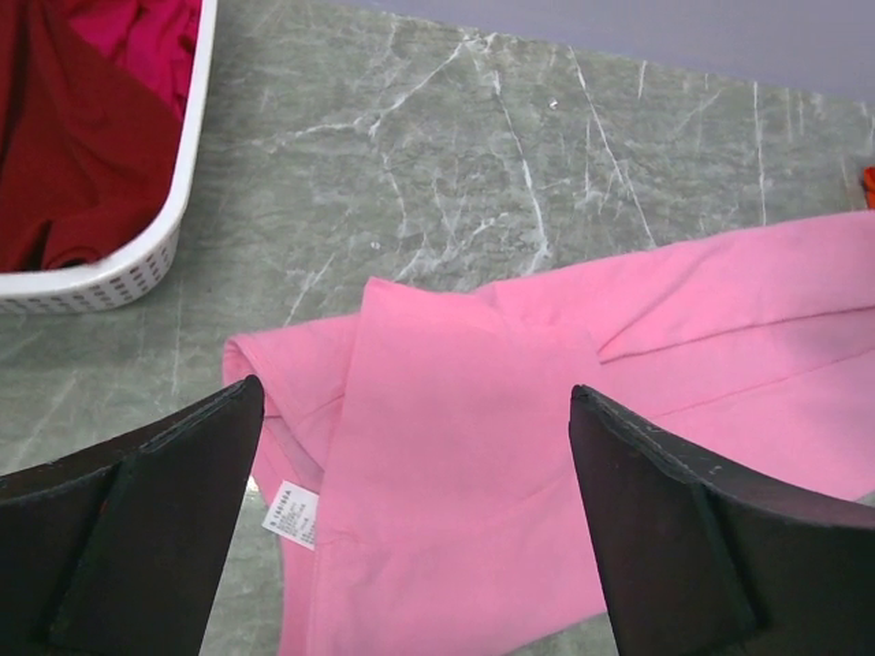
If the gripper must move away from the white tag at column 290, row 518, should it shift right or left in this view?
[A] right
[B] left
A
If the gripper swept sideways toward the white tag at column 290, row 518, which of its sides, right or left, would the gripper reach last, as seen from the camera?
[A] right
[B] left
B
